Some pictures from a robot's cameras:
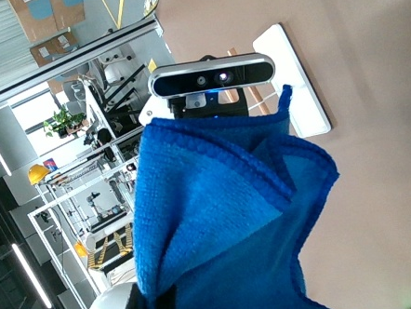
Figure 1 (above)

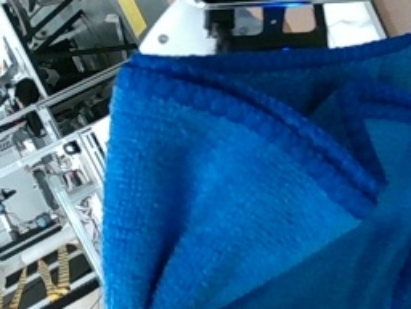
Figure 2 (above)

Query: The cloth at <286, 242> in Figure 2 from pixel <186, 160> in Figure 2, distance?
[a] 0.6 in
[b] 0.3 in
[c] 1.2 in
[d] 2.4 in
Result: c
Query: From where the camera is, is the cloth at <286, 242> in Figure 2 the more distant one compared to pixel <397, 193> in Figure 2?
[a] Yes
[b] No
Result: b
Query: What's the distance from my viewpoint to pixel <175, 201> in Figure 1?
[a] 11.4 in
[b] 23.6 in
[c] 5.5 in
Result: c
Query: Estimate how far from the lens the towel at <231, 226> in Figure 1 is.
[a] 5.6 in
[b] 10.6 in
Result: a
